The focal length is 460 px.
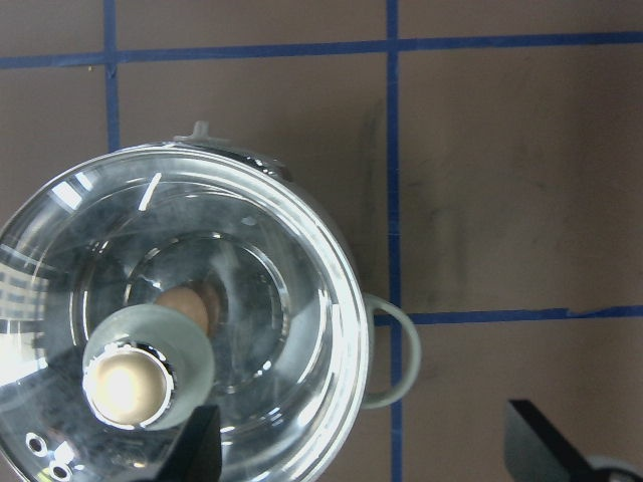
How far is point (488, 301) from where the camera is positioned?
405mm

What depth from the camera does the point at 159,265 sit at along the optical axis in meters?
0.32

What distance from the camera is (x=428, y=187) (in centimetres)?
39.9

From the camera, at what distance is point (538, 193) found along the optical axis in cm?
39.9

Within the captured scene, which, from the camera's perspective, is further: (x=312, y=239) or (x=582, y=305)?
(x=582, y=305)

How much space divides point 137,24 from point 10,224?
0.692 ft

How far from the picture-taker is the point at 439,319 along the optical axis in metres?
0.41

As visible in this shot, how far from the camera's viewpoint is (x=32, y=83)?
1.291 ft

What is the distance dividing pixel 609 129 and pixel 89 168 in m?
0.40

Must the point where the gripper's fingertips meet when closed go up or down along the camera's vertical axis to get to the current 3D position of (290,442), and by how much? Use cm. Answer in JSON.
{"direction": "down", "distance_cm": 7.0}

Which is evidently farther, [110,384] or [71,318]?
[71,318]

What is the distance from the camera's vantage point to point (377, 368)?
0.41 meters

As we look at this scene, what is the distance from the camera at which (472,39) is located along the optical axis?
1.280 ft

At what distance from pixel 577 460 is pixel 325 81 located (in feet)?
1.12

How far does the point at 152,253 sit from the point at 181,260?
0.065ft

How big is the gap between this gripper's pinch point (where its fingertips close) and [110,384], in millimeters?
124

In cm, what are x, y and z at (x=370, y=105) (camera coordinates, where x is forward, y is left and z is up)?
(39.4, -3.6, 11.2)

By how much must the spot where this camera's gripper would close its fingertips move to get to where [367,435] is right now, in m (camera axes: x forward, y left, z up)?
(0.253, -0.024, -0.116)

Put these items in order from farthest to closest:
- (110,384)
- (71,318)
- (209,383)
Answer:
1. (71,318)
2. (209,383)
3. (110,384)

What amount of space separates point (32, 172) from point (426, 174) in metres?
0.34

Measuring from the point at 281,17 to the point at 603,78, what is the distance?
0.909 feet

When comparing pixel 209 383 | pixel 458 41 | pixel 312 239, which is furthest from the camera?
pixel 458 41

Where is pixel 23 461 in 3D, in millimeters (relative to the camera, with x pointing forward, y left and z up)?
(266, 176, -130)

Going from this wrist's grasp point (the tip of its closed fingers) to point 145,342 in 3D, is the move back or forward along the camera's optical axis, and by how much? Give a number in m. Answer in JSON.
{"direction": "forward", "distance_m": 0.062}

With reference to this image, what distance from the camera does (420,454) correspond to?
0.41 m

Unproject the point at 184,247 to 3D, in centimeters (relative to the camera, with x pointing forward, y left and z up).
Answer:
(32.0, 9.9, -0.7)

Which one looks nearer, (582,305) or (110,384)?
(110,384)
